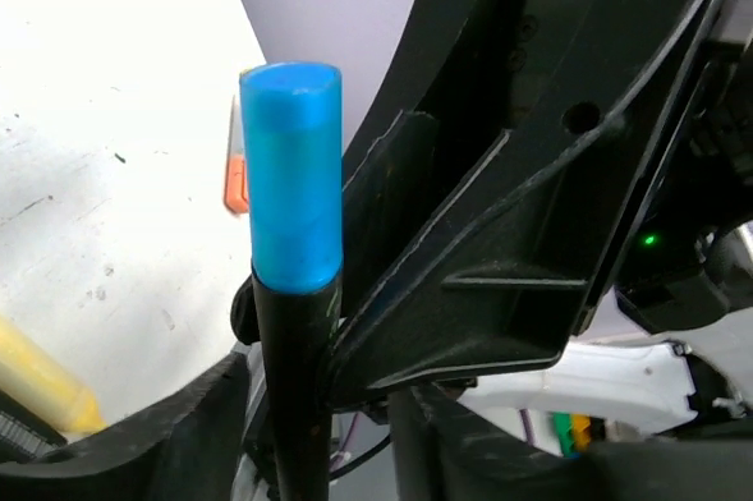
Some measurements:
The gap from the gripper tips to the blue marker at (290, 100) is around 92 millimeters.
